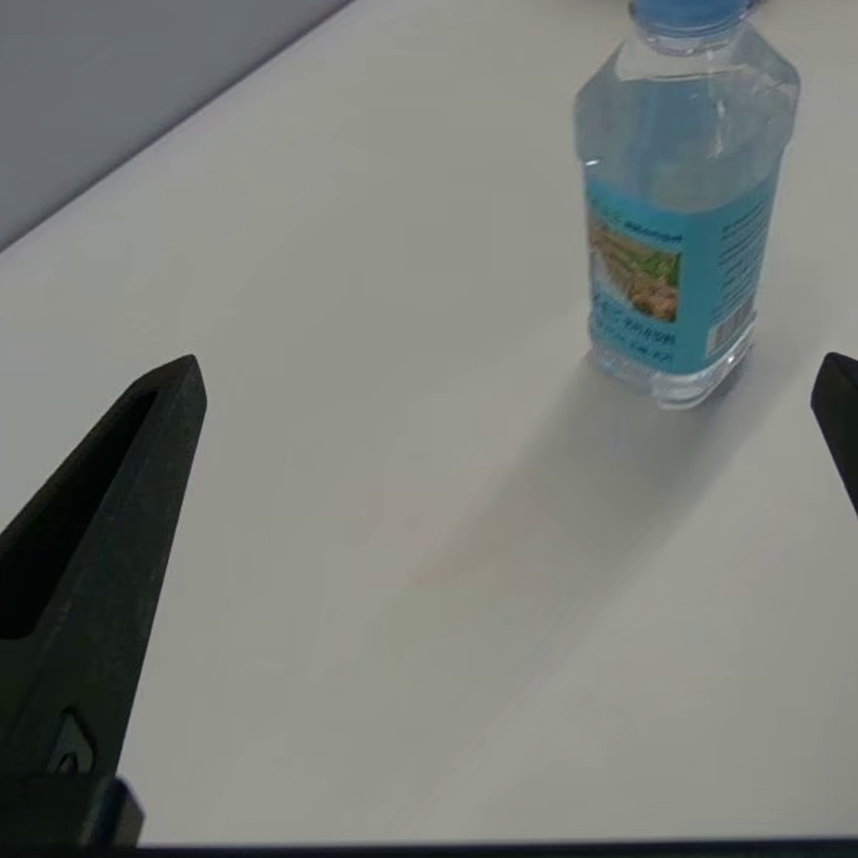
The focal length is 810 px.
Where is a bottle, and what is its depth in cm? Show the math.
Pixel: (689, 100)
Endpoints: (579, 156), (774, 193)
Size in pixels = √((774 - 579)² + (193 - 156)²) = 198 px
True size ≈ 6.1 cm
Depth = focal length · true size / size in pixels = 810 · 6.1 / 198 = 25.0 cm
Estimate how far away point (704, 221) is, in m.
0.245
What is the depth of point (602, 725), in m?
0.266
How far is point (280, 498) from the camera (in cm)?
33.9
